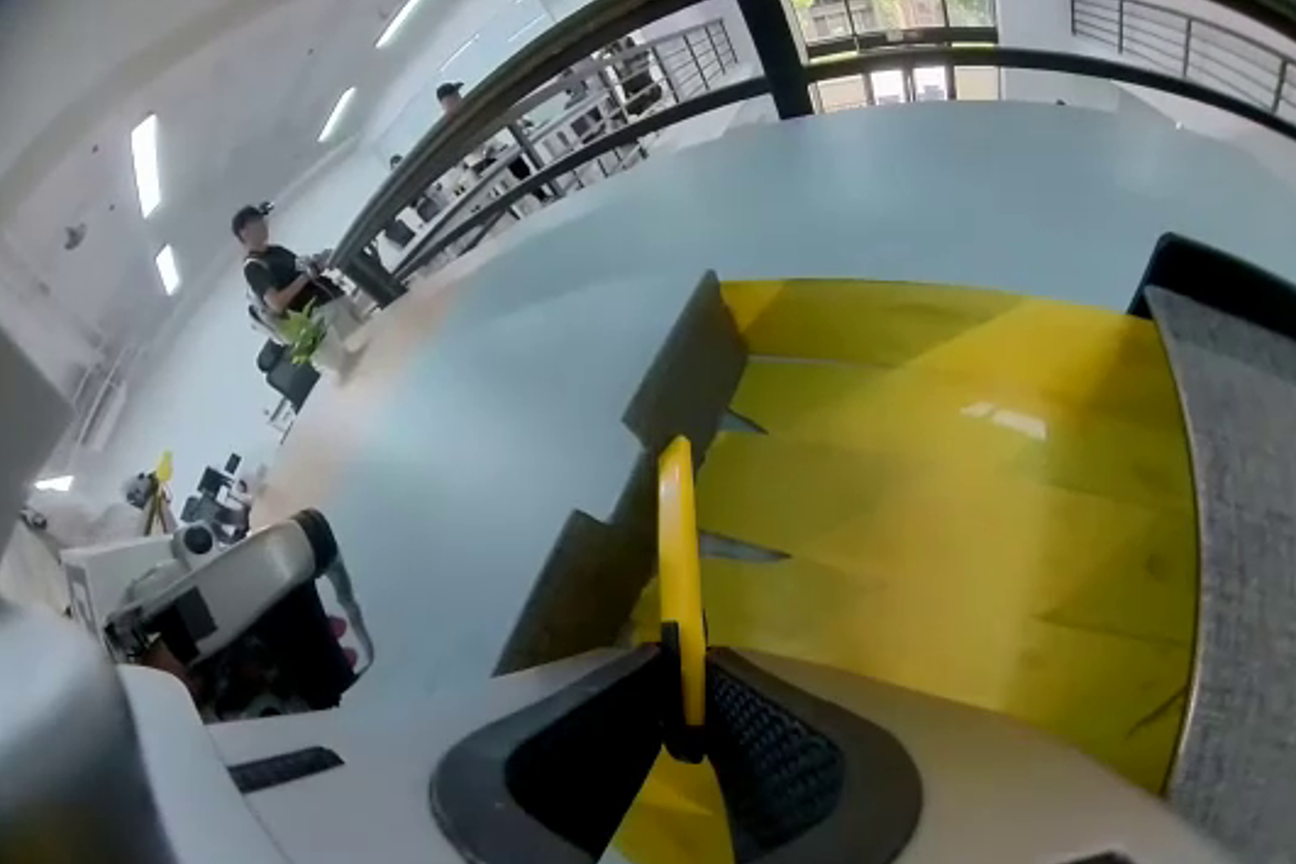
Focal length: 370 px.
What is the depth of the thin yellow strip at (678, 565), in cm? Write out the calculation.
Actual size: about 8.7 cm
Edges: (670, 446), (690, 726)
Apparent size = sqrt((690 - 670)^2 + (726 - 446)^2) = 281 px
Distance from the camera = focal length * actual size / apparent size = 370 * 8.7 / 281 = 11.5 cm
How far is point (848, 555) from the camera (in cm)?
13.5
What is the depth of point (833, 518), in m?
0.144
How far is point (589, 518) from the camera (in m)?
0.129
